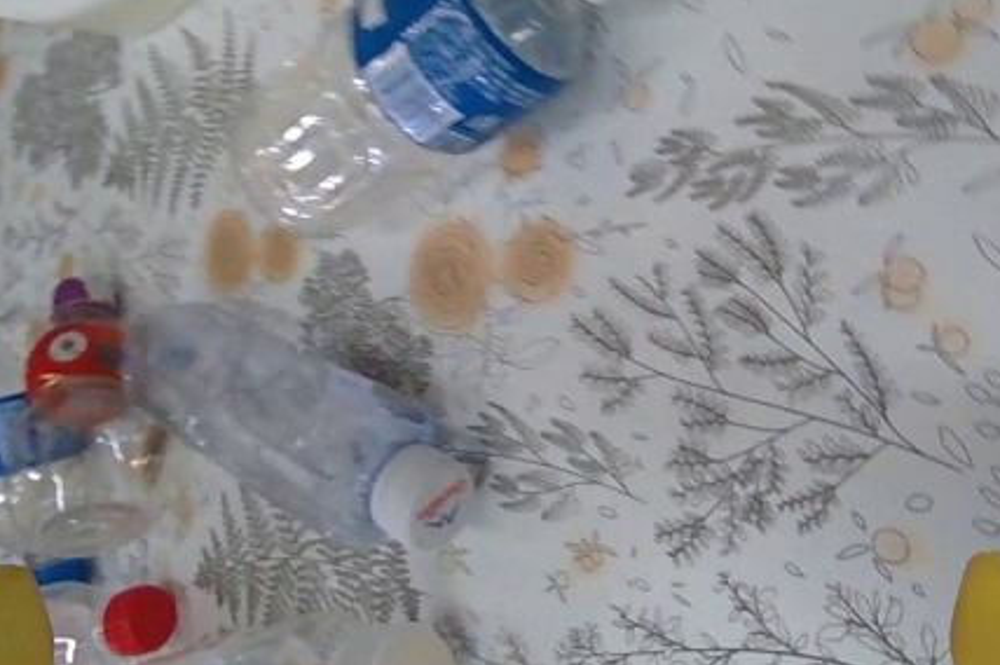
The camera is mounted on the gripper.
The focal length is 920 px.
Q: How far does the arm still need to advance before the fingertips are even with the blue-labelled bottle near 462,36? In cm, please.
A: 19.3 cm.
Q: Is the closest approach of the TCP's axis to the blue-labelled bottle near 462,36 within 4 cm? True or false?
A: True.
